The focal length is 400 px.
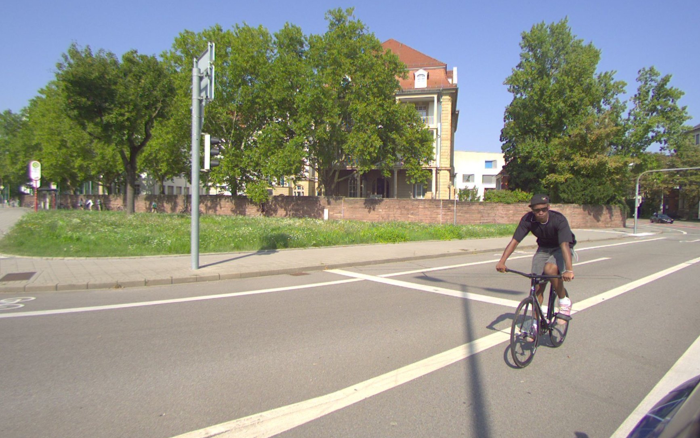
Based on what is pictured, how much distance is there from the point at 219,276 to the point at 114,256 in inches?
140

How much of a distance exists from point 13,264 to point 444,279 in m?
10.0

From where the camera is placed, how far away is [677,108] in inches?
1529

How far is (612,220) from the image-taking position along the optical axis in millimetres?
41961

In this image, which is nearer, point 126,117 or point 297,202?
point 126,117

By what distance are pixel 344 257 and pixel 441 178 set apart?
128ft

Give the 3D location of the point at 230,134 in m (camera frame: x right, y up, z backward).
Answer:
(-12.58, 8.63, -41.89)

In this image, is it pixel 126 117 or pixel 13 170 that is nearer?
pixel 126 117

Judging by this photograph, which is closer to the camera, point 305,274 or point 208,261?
point 305,274

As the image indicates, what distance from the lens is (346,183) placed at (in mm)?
51982

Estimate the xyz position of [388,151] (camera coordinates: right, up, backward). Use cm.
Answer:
(358, 606, -3740)

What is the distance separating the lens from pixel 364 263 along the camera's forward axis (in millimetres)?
11792

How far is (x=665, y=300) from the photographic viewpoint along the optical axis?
7299 mm

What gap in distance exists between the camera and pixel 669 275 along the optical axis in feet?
34.0

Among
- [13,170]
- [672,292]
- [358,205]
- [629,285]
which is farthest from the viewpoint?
[13,170]

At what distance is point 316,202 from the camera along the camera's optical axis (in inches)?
1545

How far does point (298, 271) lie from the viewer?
10.3 metres

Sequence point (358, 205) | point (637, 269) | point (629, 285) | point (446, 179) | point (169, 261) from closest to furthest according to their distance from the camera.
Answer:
1. point (629, 285)
2. point (169, 261)
3. point (637, 269)
4. point (358, 205)
5. point (446, 179)

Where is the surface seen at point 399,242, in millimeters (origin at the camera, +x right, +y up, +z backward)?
(2089, -943, -17107)

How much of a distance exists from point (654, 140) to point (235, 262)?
144ft

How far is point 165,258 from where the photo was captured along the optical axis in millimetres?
10580

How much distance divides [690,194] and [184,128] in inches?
3711

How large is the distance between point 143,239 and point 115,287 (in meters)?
5.24
